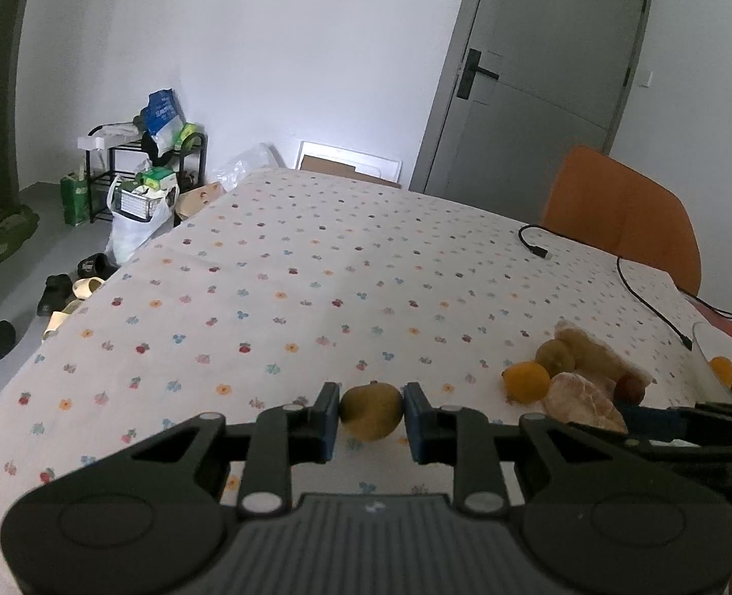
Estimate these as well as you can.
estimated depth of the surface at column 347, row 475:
149 millimeters
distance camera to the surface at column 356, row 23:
1311 millimeters
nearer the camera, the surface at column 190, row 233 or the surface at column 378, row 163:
the surface at column 190, row 233
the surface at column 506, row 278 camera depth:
344 millimeters
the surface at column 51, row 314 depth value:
1051 millimeters
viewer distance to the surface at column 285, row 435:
86 millimeters
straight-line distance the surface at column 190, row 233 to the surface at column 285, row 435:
253 millimeters
